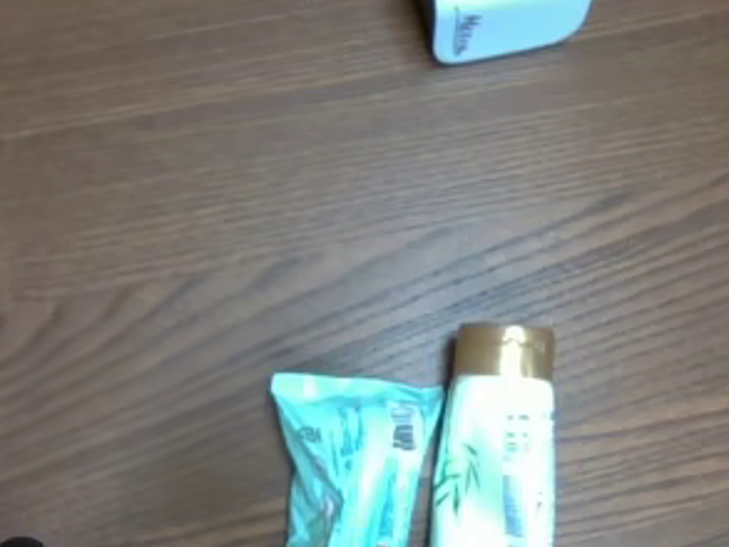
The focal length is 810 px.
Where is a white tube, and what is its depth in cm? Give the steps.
Position in the image: (498, 461)
Edges: (432, 532), (551, 544)
Span in the image = sqrt((551 - 432)**2 + (544 - 532)**2) = 120 px
Actual span ~ 5.5 cm
Depth = focal length * actual span / span in the image = 810 * 5.5 / 120 = 37.1 cm
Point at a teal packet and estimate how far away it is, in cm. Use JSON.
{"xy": [354, 421], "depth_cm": 38.1}
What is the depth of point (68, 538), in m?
0.380
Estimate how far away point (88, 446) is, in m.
0.389
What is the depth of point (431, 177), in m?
0.441
